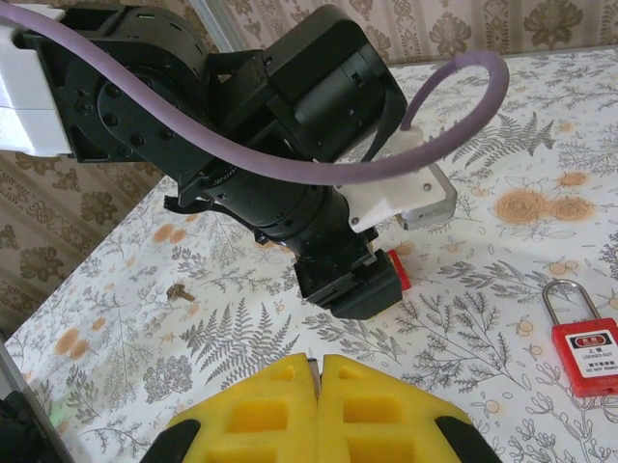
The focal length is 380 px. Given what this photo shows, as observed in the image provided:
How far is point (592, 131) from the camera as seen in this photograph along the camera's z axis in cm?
39.0

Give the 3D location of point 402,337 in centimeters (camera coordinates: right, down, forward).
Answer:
(8.0, 9.4, 33.3)

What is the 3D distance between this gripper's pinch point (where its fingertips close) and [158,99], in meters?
0.115

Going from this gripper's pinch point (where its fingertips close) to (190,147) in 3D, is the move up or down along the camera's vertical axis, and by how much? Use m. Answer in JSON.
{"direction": "up", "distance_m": 0.076}

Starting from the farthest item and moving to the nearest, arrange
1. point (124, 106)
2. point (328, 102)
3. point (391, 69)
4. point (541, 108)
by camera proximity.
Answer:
point (391, 69) > point (541, 108) > point (328, 102) > point (124, 106)

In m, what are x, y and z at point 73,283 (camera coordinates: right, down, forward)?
(-0.399, 0.087, 0.626)

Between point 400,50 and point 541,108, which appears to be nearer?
point 541,108

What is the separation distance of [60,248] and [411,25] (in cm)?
74.3

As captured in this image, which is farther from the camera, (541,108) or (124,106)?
(541,108)

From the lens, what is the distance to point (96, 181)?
726 millimetres

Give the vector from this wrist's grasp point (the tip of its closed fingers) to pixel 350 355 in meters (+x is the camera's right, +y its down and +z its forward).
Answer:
(0.034, 0.078, 0.249)

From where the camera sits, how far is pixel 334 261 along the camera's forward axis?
0.896 feet

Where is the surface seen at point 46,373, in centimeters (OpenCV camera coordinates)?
(-35.8, 19.3, 50.4)

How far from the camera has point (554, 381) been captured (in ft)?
0.870

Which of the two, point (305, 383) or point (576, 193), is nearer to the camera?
point (305, 383)

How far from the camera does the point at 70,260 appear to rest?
2.360 feet

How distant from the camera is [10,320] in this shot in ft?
2.172

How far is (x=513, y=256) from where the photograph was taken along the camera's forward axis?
0.338 metres

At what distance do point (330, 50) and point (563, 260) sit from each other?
0.885 feet

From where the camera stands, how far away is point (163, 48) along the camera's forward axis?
158 millimetres

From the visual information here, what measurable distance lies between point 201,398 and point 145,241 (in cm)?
32.5

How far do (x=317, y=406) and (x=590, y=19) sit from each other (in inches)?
24.72

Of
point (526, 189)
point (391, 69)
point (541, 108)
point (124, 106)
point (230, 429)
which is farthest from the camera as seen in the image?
point (391, 69)

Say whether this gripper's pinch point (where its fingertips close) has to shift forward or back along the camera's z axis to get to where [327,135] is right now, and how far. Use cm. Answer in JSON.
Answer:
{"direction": "forward", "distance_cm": 10.9}

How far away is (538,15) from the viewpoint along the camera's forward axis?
51.0cm

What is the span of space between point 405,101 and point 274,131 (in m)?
0.071

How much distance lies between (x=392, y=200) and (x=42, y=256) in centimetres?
69.4
